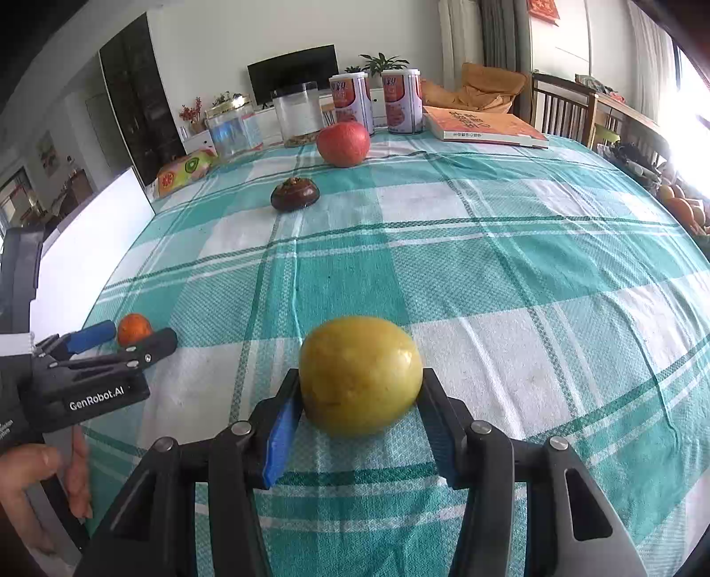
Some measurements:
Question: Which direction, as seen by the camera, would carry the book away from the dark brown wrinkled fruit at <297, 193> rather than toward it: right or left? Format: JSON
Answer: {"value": "right"}

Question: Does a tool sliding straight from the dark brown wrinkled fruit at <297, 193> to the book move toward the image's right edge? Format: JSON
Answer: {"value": "yes"}

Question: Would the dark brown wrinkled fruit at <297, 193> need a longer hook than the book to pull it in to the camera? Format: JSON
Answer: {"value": "no"}

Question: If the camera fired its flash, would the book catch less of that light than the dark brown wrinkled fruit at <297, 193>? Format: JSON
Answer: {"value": "yes"}

